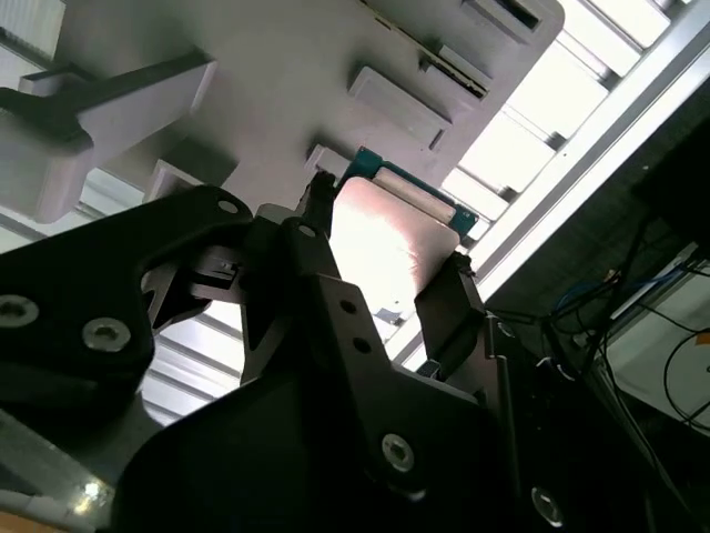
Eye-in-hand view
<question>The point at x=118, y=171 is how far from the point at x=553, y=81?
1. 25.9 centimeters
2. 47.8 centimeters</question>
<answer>1. 25.9 centimeters</answer>
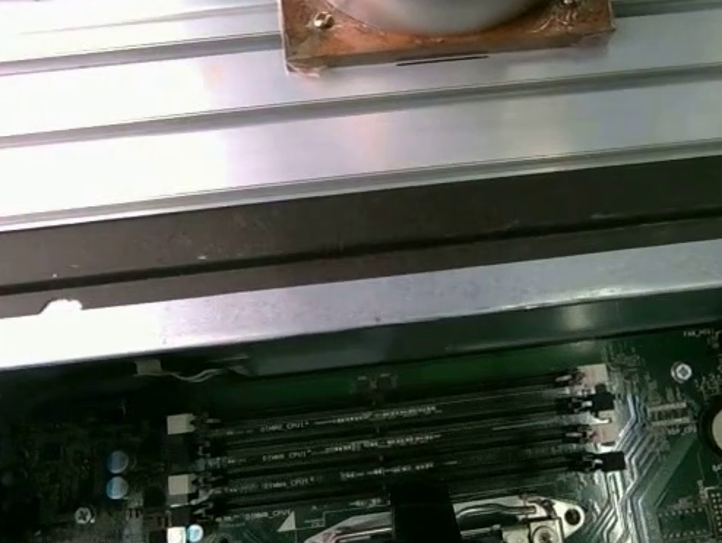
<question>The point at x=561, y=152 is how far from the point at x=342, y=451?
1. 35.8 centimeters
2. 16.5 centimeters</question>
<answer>2. 16.5 centimeters</answer>
